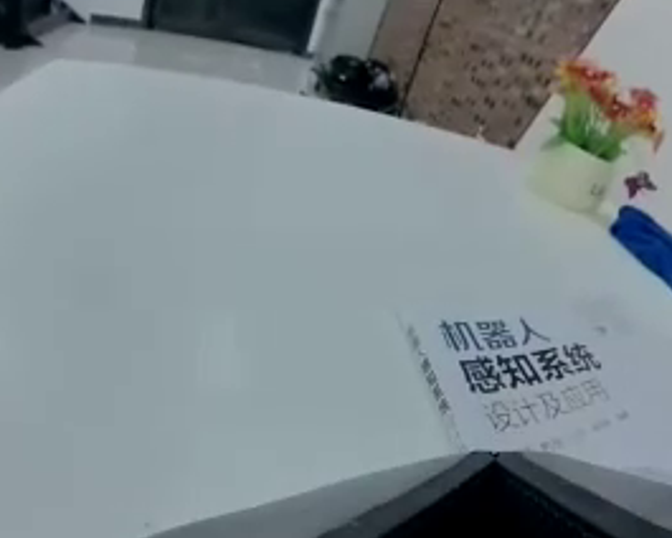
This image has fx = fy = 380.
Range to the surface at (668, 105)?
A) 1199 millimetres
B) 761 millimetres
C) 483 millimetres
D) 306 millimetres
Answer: B) 761 millimetres
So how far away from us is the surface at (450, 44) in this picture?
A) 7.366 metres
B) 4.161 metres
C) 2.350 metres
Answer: C) 2.350 metres
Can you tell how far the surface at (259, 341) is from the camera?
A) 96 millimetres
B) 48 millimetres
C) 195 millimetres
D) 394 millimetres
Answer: C) 195 millimetres
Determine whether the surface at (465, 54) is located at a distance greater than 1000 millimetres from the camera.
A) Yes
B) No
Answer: A) Yes
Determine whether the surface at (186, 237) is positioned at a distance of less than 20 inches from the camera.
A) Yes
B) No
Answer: A) Yes
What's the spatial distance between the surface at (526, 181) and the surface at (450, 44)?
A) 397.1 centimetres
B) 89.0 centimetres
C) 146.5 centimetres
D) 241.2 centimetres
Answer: D) 241.2 centimetres
